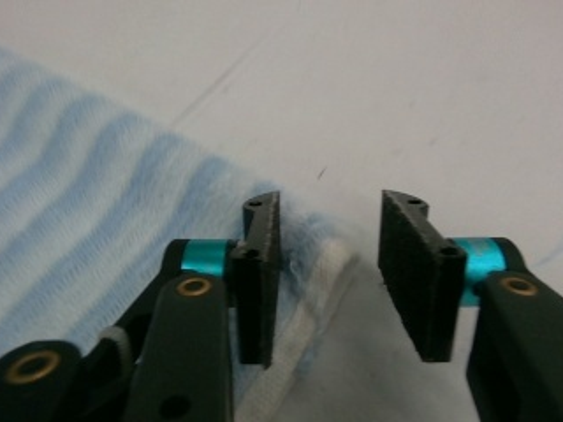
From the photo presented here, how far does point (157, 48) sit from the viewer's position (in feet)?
0.55

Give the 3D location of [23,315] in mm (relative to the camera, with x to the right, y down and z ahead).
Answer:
(-75, 30, 112)

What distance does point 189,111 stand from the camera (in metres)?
0.15

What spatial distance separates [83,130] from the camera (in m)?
0.14

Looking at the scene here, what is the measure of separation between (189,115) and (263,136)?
0.103ft

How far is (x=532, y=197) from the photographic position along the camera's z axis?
0.12 meters

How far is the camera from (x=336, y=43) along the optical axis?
16.0 cm

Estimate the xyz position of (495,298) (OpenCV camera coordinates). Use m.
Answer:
(0.035, 0.014, 0.061)

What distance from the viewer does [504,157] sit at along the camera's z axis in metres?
0.12

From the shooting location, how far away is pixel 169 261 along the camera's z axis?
0.08 meters

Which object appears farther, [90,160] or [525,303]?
[90,160]

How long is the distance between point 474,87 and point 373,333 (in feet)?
0.33

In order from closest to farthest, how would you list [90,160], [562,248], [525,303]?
[525,303] < [562,248] < [90,160]

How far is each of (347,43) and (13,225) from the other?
142mm

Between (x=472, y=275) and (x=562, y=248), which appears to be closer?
(x=472, y=275)

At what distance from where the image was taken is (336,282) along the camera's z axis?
9.9cm

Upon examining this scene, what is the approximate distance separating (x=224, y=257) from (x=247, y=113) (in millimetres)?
80

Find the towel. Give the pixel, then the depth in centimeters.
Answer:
(32, 176), 13.8 centimeters
